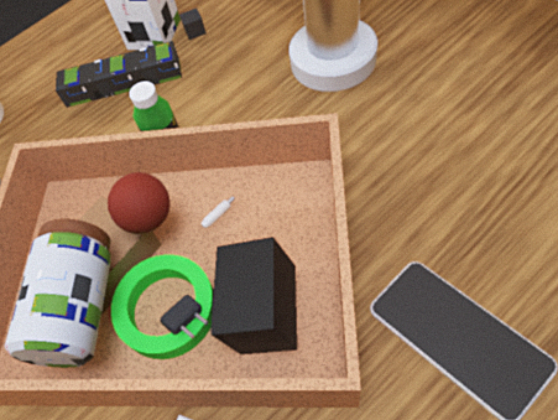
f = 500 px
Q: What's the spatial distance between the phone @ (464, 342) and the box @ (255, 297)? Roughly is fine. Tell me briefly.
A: Somewhere around 20 centimetres.
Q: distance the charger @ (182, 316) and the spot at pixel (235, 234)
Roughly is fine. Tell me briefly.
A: Looks like 13 centimetres.
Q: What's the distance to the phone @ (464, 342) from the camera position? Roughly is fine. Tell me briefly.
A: The phone @ (464, 342) sits about 49 centimetres away.
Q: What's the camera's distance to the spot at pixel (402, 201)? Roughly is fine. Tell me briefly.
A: Roughly 59 centimetres.
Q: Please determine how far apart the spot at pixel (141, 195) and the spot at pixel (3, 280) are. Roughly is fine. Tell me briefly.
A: It comes to 21 centimetres.
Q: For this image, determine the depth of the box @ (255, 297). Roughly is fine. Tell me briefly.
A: About 46 centimetres.
